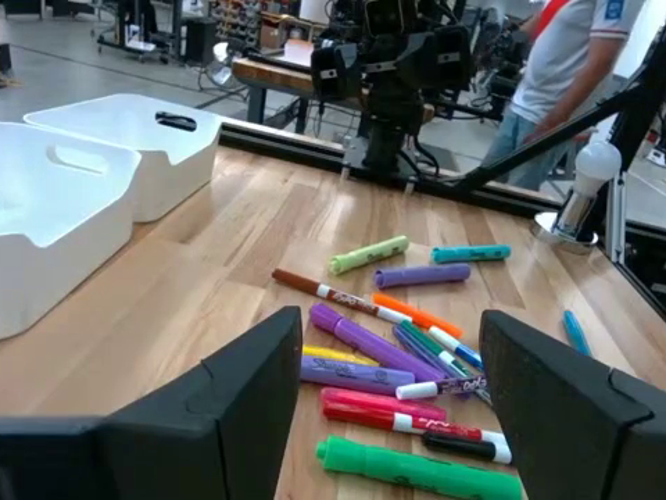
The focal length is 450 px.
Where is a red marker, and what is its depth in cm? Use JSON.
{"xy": [379, 418], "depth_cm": 28.9}
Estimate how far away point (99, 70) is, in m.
4.275
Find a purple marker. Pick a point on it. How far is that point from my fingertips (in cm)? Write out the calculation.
Where the fingertips would meet: at (401, 332), depth ≈ 11.0 cm
Purple marker: at (330, 321), depth ≈ 36.8 cm
Ahead = object depth − fingertip depth = 36.8 − 11.0 = 25.8 cm
Right of the fingertips ≈ -3.3 cm
Down from the fingertips ≈ 3.6 cm
Straight-line distance = √(ahead² + right² + down²) = √(25.8² + (-3.3)² + 3.6²) = 26.3 cm
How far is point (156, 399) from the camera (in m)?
0.061
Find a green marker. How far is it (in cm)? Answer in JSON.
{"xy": [394, 245], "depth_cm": 51.8}
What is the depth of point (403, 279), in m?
0.461
